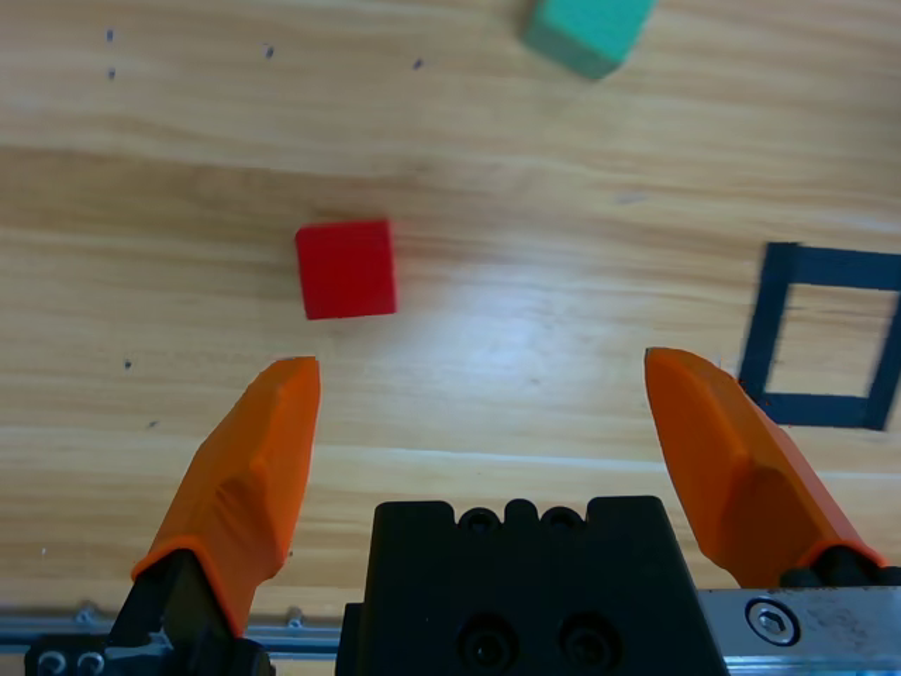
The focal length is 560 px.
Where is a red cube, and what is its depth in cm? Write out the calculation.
Location: (345, 259)
Opposite edges: (342, 222), (350, 316)
Size in pixels = √((350 − 342)² + (316 − 222)²) = 94 px
Physical size ≈ 4.1 cm
Depth = focal length × physical size ÷ size in pixels = 560 × 4.1 ÷ 94 = 24.4 cm
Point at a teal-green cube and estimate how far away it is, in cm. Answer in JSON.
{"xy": [589, 35], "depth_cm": 22.0}
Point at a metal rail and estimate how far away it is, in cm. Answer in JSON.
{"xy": [775, 630], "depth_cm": 6.7}
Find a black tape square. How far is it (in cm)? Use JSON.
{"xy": [790, 264], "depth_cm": 29.3}
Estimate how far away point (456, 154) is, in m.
0.27
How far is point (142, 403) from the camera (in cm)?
28.7
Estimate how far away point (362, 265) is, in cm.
23.8
